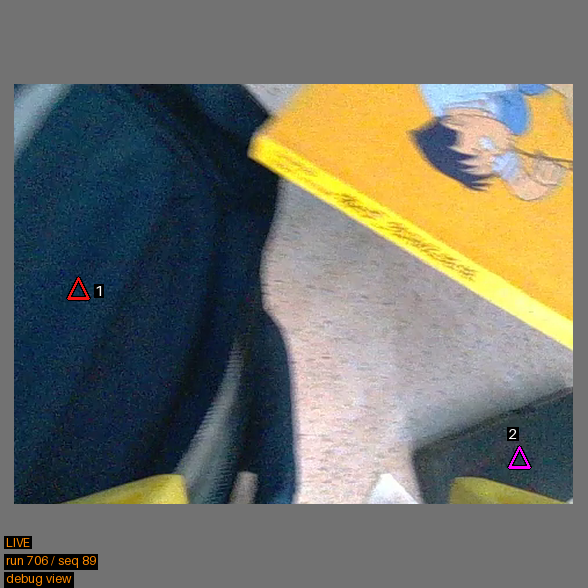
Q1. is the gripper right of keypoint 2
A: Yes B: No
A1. B

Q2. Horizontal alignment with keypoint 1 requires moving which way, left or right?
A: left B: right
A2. A

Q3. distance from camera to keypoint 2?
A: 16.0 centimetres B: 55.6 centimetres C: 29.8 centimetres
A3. C

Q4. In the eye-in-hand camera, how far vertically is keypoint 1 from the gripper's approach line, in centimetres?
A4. 1.7 centimetres up

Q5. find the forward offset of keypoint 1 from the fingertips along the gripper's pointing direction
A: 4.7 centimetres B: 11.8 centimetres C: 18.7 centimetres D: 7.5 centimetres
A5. D

